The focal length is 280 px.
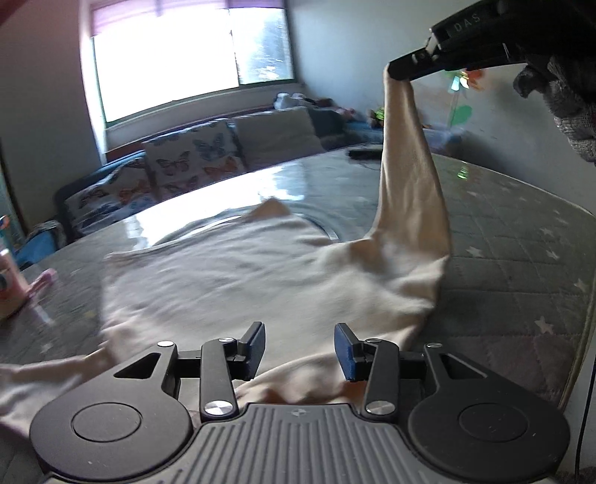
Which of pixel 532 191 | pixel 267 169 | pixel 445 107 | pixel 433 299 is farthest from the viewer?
pixel 445 107

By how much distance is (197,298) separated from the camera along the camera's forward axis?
27.2 cm

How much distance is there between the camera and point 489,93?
1087 millimetres

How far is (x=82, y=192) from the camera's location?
4.347ft

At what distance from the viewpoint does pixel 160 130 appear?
210.8 cm

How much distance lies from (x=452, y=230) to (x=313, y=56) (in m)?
2.822

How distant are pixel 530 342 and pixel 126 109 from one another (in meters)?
2.970

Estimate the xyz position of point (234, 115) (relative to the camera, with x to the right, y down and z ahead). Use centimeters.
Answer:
(-61.0, -136.0, 227.8)

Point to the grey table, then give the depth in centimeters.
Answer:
[513, 268], 24.5 centimeters

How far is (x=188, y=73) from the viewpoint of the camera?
2.090 m

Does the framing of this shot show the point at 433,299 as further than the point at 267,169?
No

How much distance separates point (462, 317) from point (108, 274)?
41.4cm

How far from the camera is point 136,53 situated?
1.707 metres

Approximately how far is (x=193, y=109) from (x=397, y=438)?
110.30 inches

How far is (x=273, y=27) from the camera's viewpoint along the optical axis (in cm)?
222.8

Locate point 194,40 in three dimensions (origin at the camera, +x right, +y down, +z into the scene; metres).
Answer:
(-1.040, -2.181, 1.923)

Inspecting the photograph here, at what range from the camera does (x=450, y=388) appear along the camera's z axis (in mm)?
63

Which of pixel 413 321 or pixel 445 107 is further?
pixel 445 107
